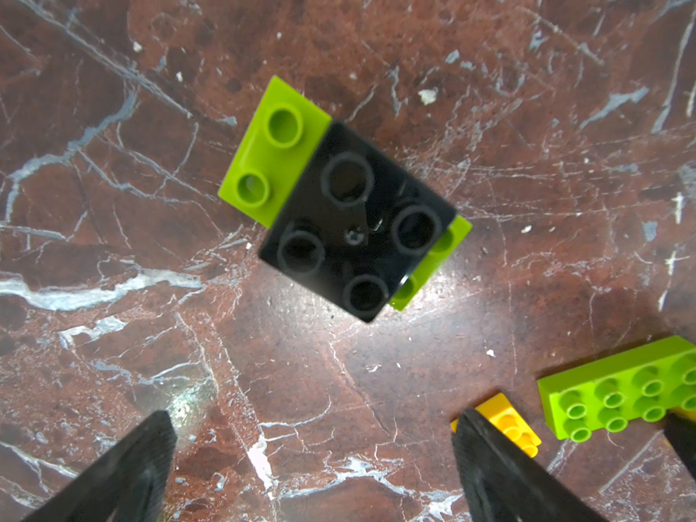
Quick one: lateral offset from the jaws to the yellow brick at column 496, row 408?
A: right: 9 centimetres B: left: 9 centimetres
A: right: 9 centimetres
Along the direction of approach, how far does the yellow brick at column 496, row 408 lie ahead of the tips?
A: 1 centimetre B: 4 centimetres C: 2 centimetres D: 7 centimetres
B: 4 centimetres
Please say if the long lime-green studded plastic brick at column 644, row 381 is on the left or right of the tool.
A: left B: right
B: right
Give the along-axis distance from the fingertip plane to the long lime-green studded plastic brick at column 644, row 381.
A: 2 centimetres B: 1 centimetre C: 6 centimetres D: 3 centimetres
D: 3 centimetres
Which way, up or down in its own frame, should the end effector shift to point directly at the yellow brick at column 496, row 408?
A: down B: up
A: down
